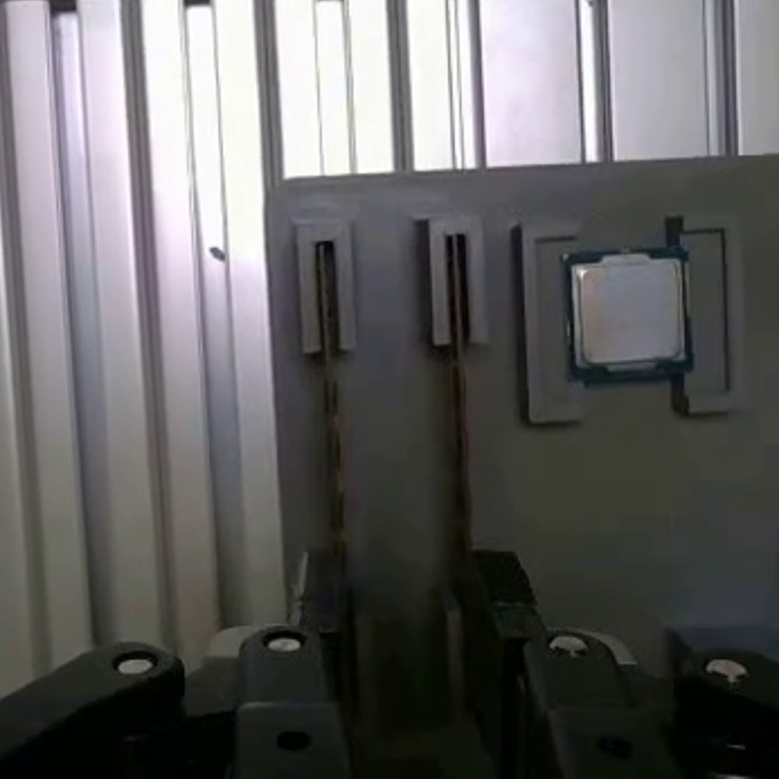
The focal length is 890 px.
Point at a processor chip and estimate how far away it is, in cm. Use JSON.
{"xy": [629, 327], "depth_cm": 25.6}
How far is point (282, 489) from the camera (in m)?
0.270
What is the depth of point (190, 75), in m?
0.268
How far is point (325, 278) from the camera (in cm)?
25.4
